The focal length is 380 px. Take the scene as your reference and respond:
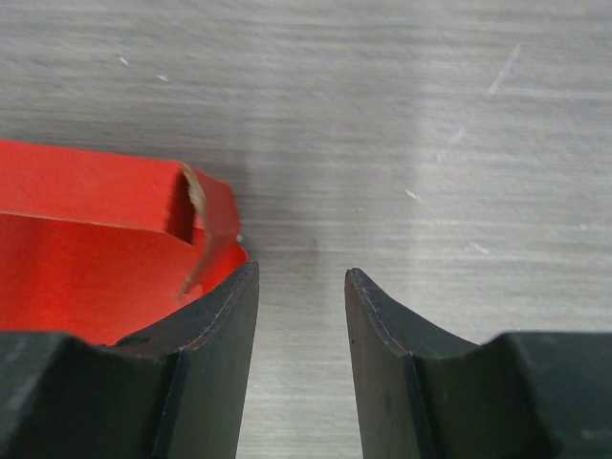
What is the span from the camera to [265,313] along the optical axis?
0.671ft

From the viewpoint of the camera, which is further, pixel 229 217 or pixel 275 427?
pixel 275 427

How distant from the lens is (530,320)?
210 mm

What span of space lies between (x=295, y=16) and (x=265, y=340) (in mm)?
171

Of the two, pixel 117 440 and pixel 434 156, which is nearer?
pixel 117 440

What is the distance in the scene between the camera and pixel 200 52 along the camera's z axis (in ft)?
0.623

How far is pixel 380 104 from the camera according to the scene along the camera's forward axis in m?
0.195

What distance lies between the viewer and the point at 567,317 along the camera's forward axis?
0.210 m

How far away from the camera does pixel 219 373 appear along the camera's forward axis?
0.084 meters

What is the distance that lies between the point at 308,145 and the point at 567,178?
0.468ft

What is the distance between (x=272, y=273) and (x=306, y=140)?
7.3 centimetres

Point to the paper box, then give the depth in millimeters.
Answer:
[86,251], 197 millimeters

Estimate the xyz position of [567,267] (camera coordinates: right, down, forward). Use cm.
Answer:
(14.5, 2.1, 20.7)

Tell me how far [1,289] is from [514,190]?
28.0 cm

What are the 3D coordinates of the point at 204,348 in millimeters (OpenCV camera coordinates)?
(-20, 23, 72)

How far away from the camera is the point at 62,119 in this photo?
0.191 meters

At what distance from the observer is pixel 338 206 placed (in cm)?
20.0

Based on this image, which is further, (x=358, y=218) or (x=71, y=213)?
(x=358, y=218)
